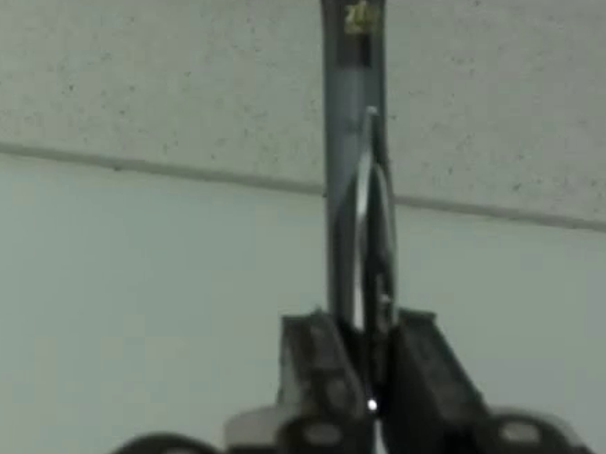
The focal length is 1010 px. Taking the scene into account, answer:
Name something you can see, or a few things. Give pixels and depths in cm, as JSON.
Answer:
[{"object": "slender dark ballpoint pen", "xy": [352, 66], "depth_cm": 16.9}]

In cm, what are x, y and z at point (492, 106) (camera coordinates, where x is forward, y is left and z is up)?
(47.9, -8.4, 5.4)

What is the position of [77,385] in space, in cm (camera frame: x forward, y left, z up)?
(39.2, 8.9, -6.3)

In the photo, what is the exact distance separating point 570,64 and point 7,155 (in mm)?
265

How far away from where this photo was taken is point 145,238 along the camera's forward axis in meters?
0.421

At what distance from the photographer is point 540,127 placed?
18.99 inches

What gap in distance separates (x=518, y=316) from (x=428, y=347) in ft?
0.995

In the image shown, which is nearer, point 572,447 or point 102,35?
point 572,447

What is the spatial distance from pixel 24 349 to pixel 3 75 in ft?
0.394

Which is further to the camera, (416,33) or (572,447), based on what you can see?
(416,33)

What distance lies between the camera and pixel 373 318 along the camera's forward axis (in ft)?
0.558

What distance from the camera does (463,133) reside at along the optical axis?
18.53 inches

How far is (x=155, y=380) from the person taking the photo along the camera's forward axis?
0.402 m

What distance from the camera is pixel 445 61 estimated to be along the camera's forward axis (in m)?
0.482

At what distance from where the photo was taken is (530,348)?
44.9cm

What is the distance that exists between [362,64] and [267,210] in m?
0.273

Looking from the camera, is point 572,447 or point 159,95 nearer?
point 572,447

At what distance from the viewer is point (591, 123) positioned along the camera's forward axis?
490mm
